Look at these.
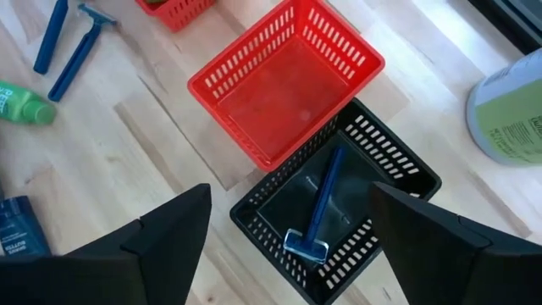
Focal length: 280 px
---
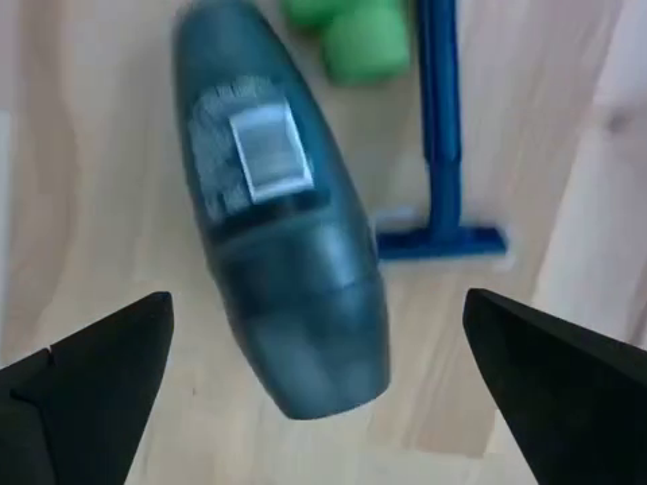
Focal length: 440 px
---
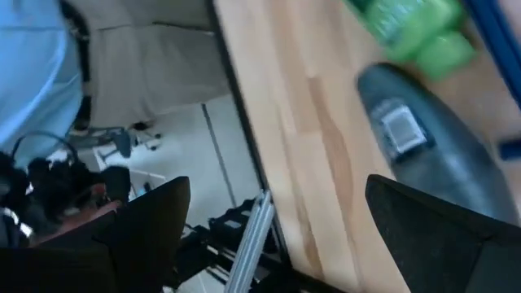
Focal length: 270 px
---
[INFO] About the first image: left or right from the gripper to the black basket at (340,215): right
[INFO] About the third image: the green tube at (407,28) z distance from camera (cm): 13
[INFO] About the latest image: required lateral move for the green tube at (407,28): right
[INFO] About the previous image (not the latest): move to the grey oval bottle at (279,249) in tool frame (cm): left: 1; up: 2; back: 0
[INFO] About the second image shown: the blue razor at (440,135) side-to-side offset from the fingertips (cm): right: 3
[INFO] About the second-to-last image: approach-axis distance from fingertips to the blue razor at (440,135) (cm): 4
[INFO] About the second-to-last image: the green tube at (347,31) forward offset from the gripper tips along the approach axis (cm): 3
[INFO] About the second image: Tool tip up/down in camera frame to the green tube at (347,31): up
